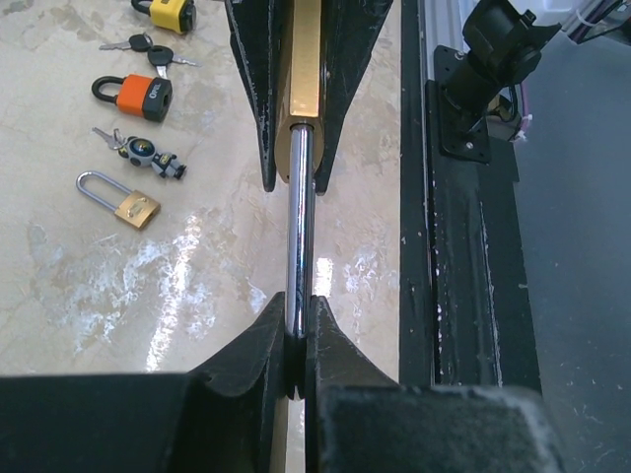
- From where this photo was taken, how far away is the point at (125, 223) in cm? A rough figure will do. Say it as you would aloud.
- Thirty-four centimetres.
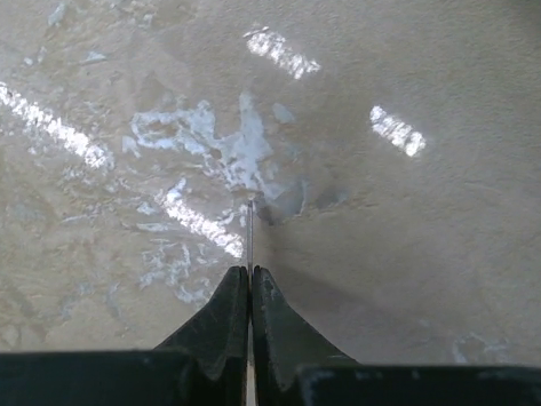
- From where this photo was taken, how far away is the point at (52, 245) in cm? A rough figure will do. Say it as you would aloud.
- Seventeen centimetres.
